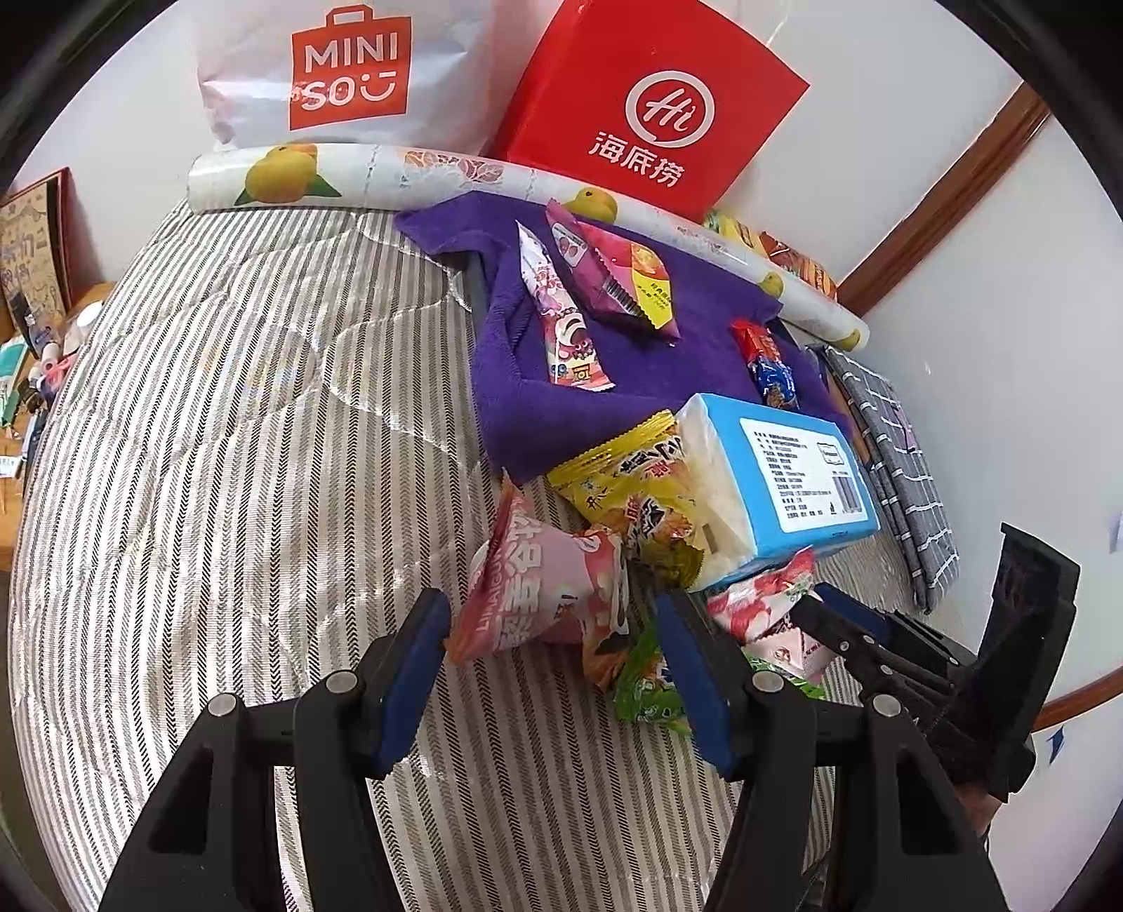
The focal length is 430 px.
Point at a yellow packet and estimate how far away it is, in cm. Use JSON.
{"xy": [629, 485], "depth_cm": 18.8}
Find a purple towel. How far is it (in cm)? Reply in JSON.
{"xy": [535, 426], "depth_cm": 19.1}
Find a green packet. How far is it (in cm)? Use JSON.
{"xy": [645, 694], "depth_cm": 15.0}
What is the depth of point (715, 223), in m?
0.422
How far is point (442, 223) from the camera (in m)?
0.253
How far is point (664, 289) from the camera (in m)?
0.239
